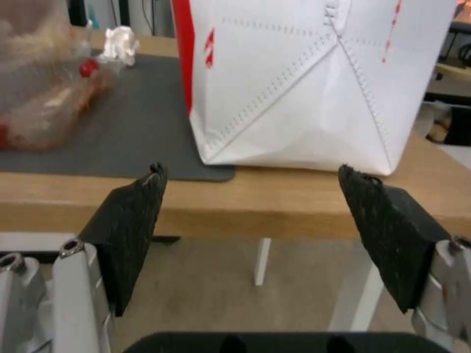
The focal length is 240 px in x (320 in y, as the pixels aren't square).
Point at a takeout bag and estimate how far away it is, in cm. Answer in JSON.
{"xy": [314, 83], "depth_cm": 19.8}
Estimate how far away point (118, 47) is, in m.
0.421
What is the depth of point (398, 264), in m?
0.092
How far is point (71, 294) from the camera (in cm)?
6.4
